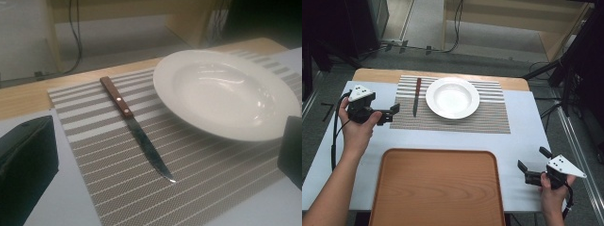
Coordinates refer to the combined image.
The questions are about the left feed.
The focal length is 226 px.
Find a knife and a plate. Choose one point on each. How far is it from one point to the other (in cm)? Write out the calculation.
Knife: at (139, 132), depth ≈ 29.7 cm
Plate: at (225, 94), depth ≈ 36.8 cm
Gap in the image plane ≈ 15.2 cm
Depth gap = 36.8 - 29.7 = 7.1 cm
Straight-line distance = √(gap in the image plane² + depth gap²) = √(15.2² + 7.1²) = 16.8 cm
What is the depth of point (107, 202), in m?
0.229
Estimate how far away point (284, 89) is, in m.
0.350
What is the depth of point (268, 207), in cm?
24.2
